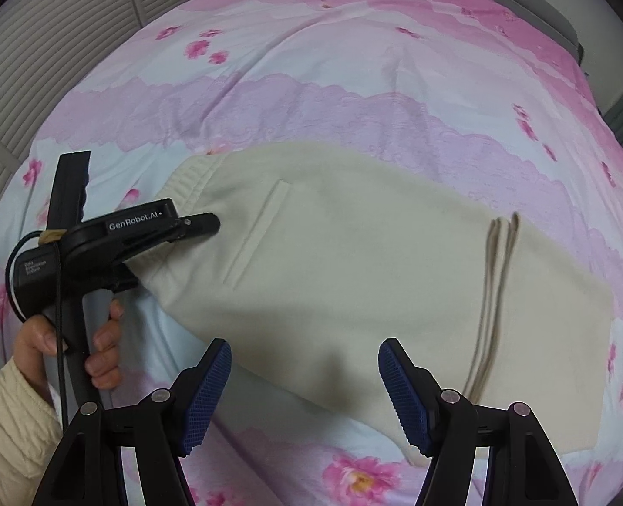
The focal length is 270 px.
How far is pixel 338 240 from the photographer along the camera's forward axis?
0.225 m

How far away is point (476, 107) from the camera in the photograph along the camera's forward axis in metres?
0.290

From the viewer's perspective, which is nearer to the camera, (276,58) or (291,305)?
(291,305)

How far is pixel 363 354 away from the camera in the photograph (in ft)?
0.648

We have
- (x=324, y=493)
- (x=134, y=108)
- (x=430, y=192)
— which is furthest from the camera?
(x=134, y=108)

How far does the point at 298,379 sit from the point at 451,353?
5.39 inches

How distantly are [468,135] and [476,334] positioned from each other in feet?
0.776

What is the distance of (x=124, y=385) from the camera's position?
198mm

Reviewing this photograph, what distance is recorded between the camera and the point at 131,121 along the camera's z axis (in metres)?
0.294

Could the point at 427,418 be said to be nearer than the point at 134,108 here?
Yes

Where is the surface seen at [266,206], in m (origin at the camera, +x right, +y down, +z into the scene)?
(-0.037, -0.039, 0.219)

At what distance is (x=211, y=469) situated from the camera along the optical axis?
17.5 centimetres

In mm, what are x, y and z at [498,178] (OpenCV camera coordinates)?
(225, -93, 257)

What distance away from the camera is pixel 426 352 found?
20.5 centimetres

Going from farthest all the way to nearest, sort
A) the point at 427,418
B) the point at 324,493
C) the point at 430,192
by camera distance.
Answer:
the point at 430,192, the point at 324,493, the point at 427,418

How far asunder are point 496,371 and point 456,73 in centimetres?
42.3

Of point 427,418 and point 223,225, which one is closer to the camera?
point 427,418

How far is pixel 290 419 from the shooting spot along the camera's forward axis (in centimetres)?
19.0

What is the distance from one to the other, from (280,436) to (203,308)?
0.127 metres

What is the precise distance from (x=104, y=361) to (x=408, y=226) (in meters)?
0.265

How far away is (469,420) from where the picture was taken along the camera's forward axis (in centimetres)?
5.9

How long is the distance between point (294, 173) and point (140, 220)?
0.452 feet

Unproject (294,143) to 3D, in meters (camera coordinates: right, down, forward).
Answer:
(-0.017, -0.107, 0.249)
